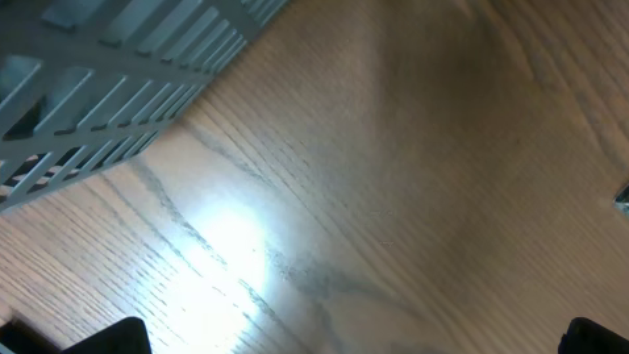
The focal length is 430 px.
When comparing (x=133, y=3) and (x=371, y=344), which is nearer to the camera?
(x=133, y=3)

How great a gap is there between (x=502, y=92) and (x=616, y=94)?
8.5 cm

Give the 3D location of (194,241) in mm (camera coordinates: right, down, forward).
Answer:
(-87, 47, 318)

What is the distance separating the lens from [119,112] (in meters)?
0.19

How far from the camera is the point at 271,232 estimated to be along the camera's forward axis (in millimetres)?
315

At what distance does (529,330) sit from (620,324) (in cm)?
7.4

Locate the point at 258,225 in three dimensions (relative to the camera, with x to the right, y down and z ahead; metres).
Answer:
(-0.040, 0.036, 0.315)

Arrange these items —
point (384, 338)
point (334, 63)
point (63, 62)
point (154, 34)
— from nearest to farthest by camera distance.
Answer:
point (63, 62)
point (154, 34)
point (334, 63)
point (384, 338)

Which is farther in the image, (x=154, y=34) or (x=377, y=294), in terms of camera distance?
(x=377, y=294)

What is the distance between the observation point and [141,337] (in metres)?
0.10

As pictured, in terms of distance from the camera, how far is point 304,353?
0.33 m

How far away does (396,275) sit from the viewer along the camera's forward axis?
1.034ft

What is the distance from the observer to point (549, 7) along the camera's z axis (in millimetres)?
287

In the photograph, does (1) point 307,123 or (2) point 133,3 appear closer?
(2) point 133,3

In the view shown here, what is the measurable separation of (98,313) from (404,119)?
0.27 meters

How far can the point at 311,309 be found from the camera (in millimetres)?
321

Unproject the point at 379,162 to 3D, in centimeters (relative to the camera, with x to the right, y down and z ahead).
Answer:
(4.7, -1.0, 30.5)

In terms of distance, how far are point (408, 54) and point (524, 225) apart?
0.500 feet

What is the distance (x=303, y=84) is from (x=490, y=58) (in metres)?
0.13

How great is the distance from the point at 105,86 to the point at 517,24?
26.3 cm

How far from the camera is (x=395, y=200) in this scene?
1.011 ft

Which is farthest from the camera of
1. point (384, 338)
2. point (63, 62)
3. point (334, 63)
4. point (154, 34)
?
point (384, 338)

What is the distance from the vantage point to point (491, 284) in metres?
0.31
